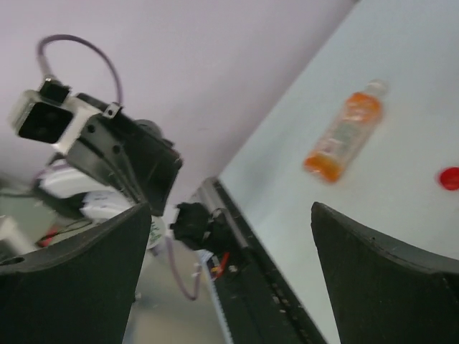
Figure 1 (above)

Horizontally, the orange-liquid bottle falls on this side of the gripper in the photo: right
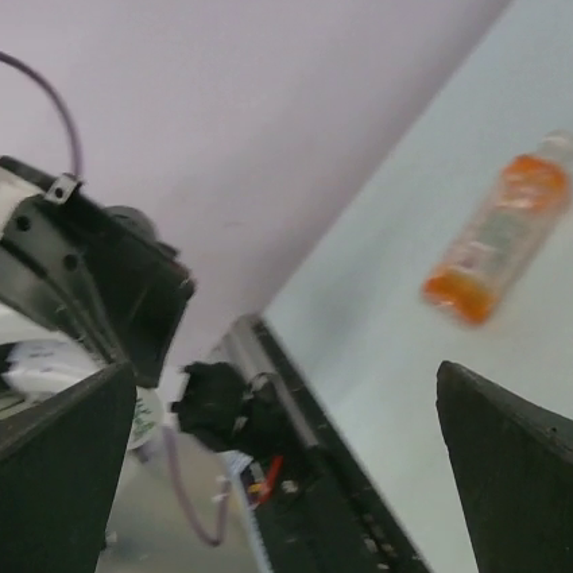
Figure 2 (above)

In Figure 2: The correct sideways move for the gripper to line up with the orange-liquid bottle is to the right.
